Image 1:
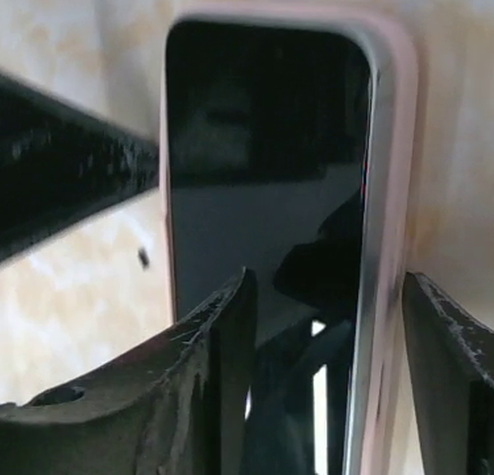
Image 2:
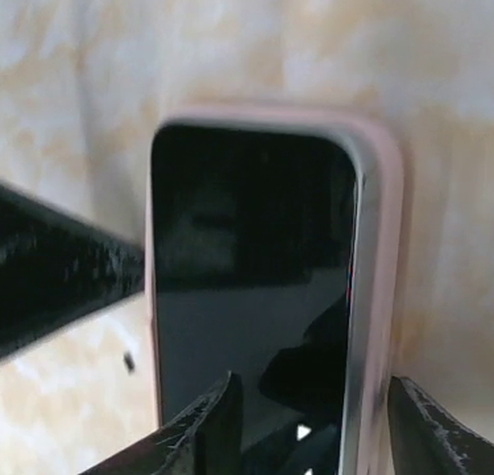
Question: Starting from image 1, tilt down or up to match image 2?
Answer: Up.

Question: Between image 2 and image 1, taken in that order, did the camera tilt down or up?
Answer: Down.

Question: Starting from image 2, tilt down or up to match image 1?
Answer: Down.

